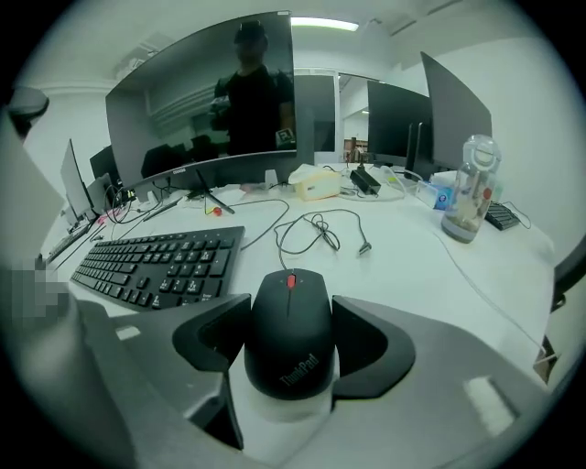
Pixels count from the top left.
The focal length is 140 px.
Input: Depth reading at the spot at pixel (383, 224)? A rough figure will do.
Output: around 23 centimeters
Input: How far does the spot at pixel (218, 193) sit from the black computer mouse at (291, 331)? A rough figure will do.
Output: around 42 centimeters
Input: The spot at pixel (410, 250) closer than 13 centimeters to the lens?
Output: no
Input: Need depth of the spot at pixel (264, 245) from the camera. A rough figure will do.
Output: around 20 centimeters
Input: Please tell me the depth of the black computer mouse at (291, 331) as seen from the camera. A rough figure will do.
Output: around 8 centimeters
Input: Quick one: depth of the spot at pixel (218, 193)? A rough figure will do.
Output: around 38 centimeters
